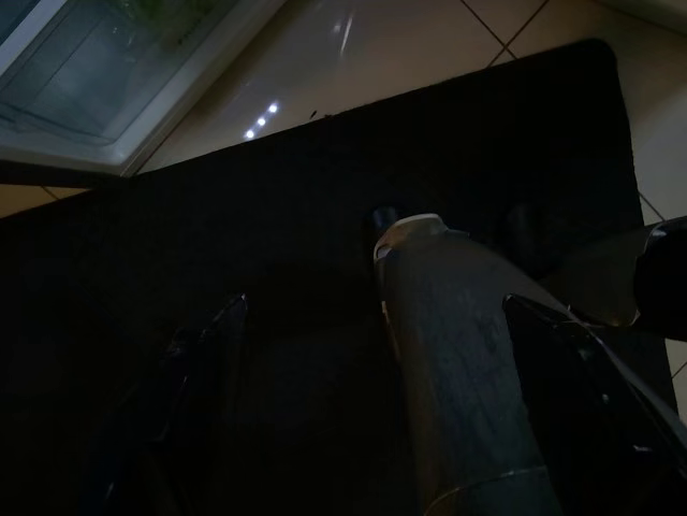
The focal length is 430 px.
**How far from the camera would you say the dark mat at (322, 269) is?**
609 millimeters

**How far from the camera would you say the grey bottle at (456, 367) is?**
127 millimeters

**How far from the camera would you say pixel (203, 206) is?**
589 millimeters

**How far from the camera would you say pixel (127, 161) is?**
515 millimeters

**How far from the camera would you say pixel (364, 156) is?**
591 millimeters

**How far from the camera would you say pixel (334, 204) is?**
599 millimeters

